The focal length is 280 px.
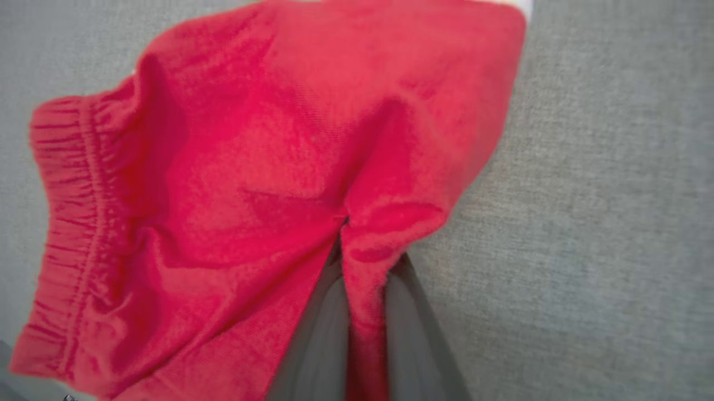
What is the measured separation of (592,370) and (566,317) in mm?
18

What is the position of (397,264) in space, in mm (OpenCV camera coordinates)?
(12, 18, 76)

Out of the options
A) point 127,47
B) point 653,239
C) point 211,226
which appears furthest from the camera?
point 127,47

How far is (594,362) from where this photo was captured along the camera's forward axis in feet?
0.272

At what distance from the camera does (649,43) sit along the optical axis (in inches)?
3.36

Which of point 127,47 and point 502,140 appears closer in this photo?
point 502,140

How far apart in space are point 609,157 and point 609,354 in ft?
0.204

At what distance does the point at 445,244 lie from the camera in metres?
0.097

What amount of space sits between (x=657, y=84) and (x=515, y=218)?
0.063 m

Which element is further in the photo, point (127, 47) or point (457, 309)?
point (127, 47)

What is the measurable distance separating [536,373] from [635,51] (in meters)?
0.112

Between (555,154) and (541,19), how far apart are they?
0.050m

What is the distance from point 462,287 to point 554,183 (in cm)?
4.6

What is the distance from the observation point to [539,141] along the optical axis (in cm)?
9.1

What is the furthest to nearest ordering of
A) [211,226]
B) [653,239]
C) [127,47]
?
[127,47] > [211,226] > [653,239]

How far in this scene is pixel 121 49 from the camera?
0.147 metres

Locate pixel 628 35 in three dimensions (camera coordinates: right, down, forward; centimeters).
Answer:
(9.2, -5.6, 8.7)

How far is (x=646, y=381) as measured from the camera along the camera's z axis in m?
0.079

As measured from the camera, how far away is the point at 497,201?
3.67 inches

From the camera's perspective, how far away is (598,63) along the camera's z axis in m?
0.089

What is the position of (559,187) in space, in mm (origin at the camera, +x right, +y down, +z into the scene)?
(67, -4, 89)

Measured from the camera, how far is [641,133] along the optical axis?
3.30 inches

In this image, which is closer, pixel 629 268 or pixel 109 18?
pixel 629 268
